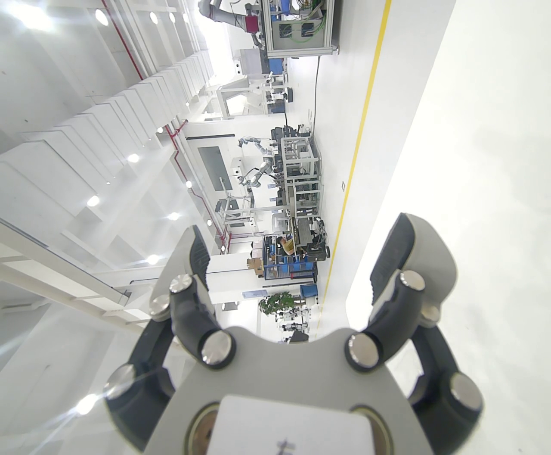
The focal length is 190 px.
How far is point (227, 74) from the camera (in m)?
5.903
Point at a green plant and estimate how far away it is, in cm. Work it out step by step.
Pixel: (282, 300)
Endpoints: (259, 308), (293, 297)
Apparent span = √((293 - 259)² + (308 - 297)²) = 36 px
Physical span ≈ 105.6 cm
Depth = focal length · physical span / apparent span = 190 · 105.6 / 36 = 557.3 cm
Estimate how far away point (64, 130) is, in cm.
279.5
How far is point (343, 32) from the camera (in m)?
2.281
